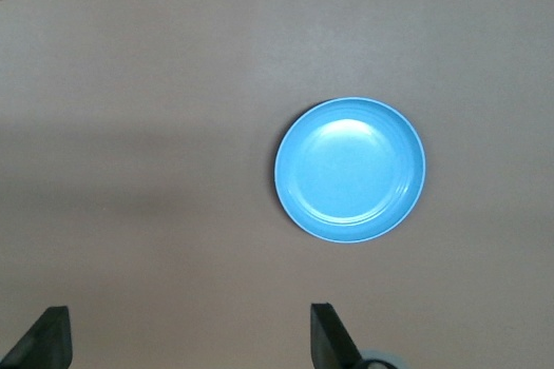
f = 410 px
### Up or down, going by the wrist camera, to point the end effector at the blue plate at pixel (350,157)?
up

### Distance from the jaw tips to the blue plate along the approach axis in centimeters?
39.1

### Is the blue plate further left than the gripper is? True or false?
False

